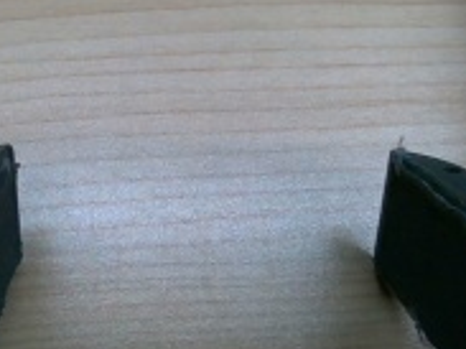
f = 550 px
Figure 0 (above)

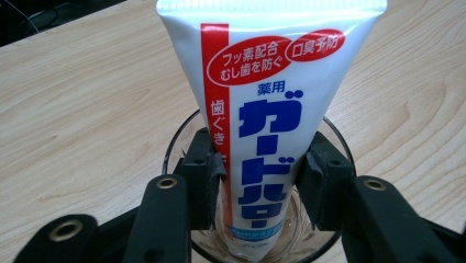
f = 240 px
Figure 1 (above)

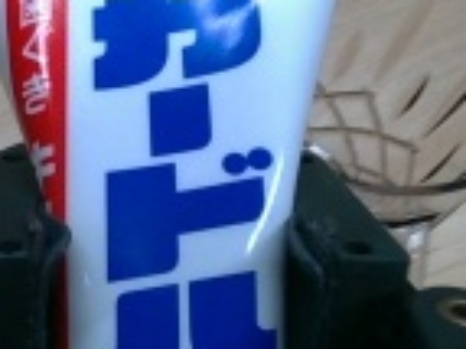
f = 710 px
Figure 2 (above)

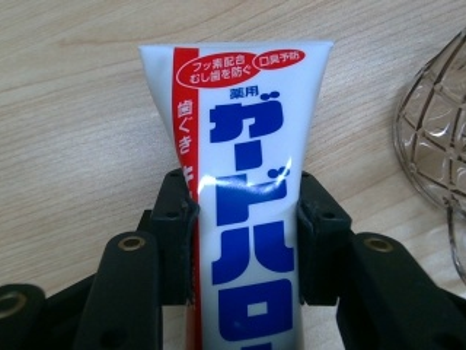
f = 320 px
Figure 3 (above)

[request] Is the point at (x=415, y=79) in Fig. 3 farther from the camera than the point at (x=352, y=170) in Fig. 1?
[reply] Yes.
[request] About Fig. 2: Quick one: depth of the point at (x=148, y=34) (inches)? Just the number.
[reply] 3.1
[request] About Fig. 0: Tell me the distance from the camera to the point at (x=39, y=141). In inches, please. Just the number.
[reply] 4.5
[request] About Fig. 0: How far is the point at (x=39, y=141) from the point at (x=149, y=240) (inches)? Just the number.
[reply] 1.3
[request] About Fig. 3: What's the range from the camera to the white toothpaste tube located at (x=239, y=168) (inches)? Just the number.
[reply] 3.2
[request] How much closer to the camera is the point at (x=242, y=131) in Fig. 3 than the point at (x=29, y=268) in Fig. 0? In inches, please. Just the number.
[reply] 0.8
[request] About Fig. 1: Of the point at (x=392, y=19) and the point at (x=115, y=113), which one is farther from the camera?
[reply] point at (x=392, y=19)
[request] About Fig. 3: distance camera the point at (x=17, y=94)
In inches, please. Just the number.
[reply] 5.0
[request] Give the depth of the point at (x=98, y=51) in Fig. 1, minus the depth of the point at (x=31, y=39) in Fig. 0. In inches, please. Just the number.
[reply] 6.3
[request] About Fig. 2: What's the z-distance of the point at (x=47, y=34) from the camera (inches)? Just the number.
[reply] 3.0
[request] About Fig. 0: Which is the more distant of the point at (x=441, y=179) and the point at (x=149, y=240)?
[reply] point at (x=149, y=240)
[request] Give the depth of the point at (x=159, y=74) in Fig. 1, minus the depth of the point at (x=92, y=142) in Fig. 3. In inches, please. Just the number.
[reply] 5.3
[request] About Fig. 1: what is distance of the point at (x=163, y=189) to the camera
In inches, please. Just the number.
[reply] 2.6
